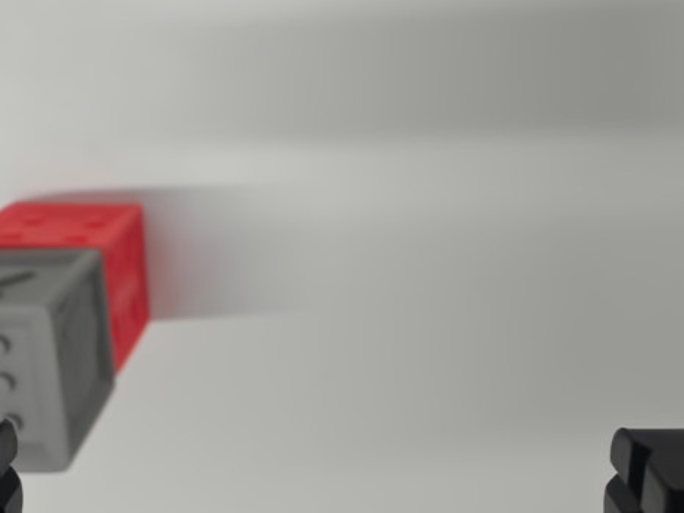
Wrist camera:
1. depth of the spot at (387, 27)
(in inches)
11.3 inches.
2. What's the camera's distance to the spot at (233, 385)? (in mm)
332 millimetres.
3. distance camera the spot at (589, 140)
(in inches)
11.8 inches.
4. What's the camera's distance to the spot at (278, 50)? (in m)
0.289 metres.
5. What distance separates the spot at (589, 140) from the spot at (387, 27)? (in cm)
9.2 centimetres.
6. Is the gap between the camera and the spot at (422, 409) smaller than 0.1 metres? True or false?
False.
